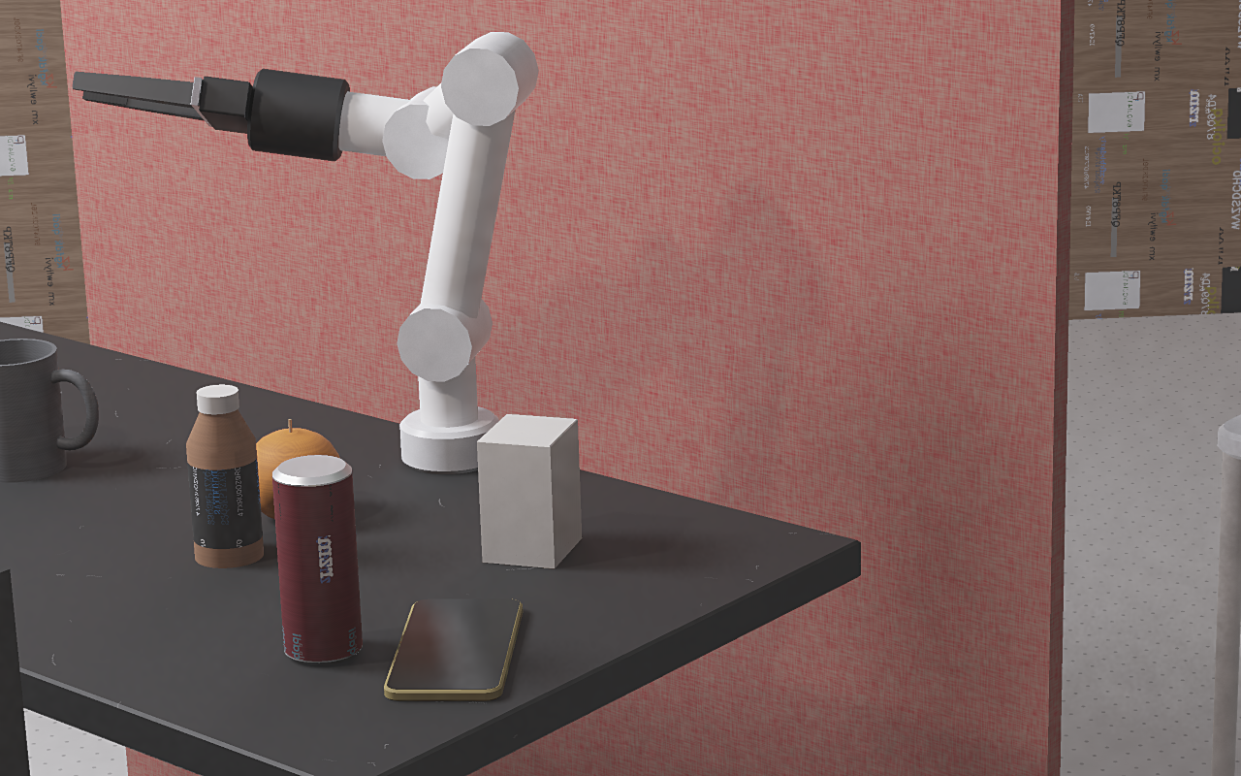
Query: What is the Euclidean distance between the mug near (x=37, y=411) and the can near (x=317, y=560) (cm)?
Result: 48
Query: Quick one: the can near (x=317, y=560) or pixel (x=461, y=117), which is farther out from the camera?
Result: pixel (x=461, y=117)
Query: The bottle near (x=224, y=482) to the box near (x=529, y=491), how far (cm)?
Result: 22
